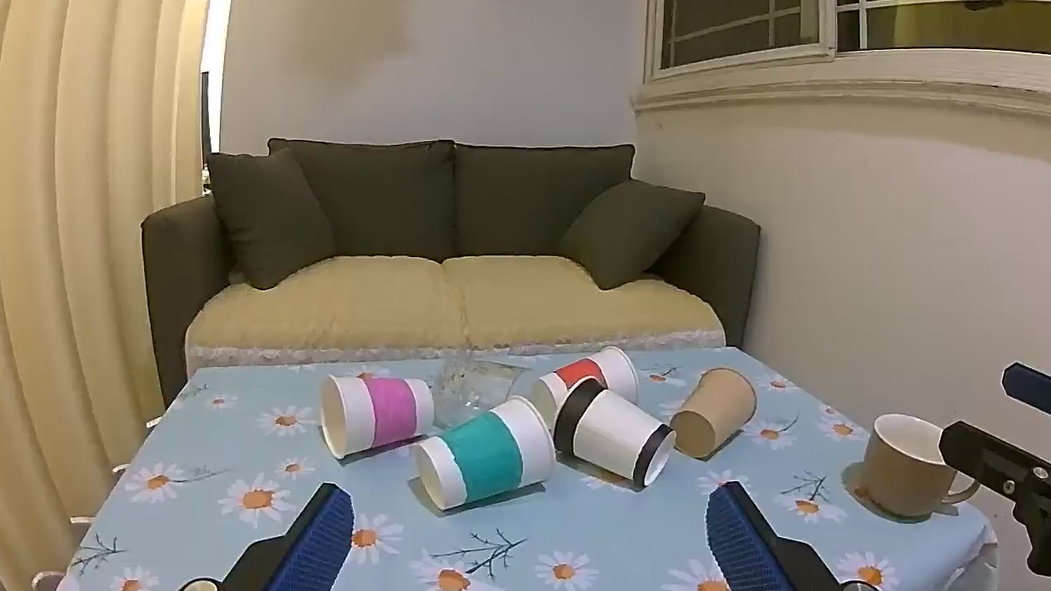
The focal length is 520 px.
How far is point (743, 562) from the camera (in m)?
0.093
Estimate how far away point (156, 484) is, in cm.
34.2
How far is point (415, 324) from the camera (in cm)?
94.2
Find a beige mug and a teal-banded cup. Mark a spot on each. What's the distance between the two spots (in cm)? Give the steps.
Beige mug: at (907, 479), depth: about 34.2 cm
Teal-banded cup: at (500, 452), depth: about 36.8 cm
Gap across the image: about 34.3 cm
Depth gap = 36.8 - 34.2 = 2.6 cm
Total distance = sqrt(gap across the image^2 + depth gap^2) = sqrt(34.3^2 + 2.6^2) = 34.4 cm
